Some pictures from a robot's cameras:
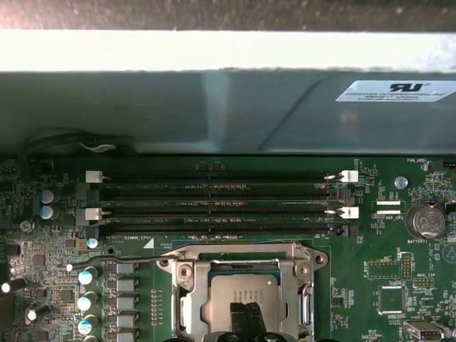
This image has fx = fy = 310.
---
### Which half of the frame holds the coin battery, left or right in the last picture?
right

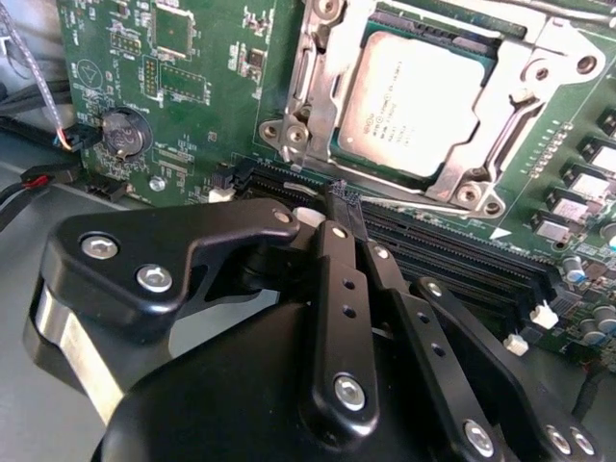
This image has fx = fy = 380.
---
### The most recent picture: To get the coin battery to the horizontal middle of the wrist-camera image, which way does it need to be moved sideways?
right

